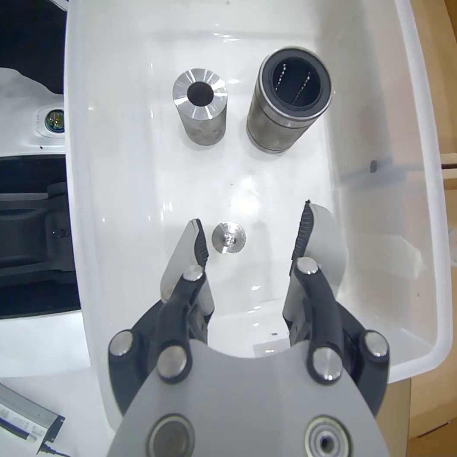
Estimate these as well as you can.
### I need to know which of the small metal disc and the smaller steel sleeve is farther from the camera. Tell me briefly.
The small metal disc is farther.

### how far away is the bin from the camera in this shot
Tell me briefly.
That's 16.0 centimetres.

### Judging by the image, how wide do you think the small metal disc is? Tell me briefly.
Roughly 3.1 centimetres.

